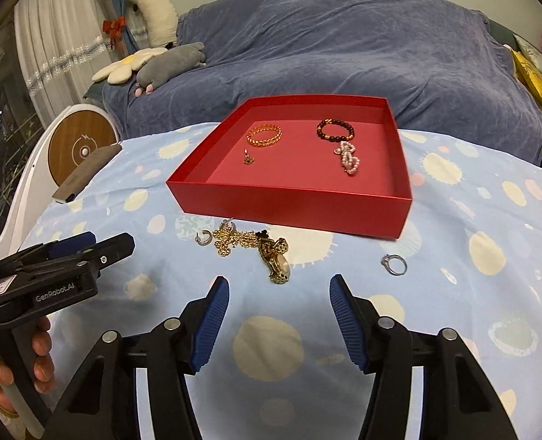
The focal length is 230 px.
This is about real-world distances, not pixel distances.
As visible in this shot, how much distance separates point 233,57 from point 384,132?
3.531 ft

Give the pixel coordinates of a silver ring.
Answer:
(394, 264)

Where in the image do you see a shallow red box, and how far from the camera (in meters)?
[289, 206], 0.194 meters

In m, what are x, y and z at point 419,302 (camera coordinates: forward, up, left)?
(0.144, -0.066, -0.118)

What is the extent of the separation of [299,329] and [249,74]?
889 mm

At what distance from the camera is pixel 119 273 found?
21.3 centimetres

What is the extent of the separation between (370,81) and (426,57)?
459 millimetres

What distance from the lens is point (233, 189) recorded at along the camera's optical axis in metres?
0.200

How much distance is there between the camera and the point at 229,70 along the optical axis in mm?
835

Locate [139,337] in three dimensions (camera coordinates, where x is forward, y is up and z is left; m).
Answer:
(0.070, -0.046, 0.053)

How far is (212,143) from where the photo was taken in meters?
0.294

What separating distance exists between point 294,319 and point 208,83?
0.941m

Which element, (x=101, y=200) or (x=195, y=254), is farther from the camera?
(x=101, y=200)

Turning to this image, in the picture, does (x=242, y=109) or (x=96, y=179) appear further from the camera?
(x=96, y=179)

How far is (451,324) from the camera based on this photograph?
12.2cm

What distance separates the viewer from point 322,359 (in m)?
0.134

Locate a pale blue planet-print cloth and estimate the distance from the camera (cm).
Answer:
[462,209], 18.1 cm

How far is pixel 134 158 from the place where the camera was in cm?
40.4

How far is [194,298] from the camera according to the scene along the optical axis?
18.3cm

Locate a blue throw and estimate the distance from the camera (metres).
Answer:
[351,55], 0.737 metres

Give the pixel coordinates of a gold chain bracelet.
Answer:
[265, 134]

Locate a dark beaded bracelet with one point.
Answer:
(335, 129)

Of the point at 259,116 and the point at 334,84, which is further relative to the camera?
the point at 334,84
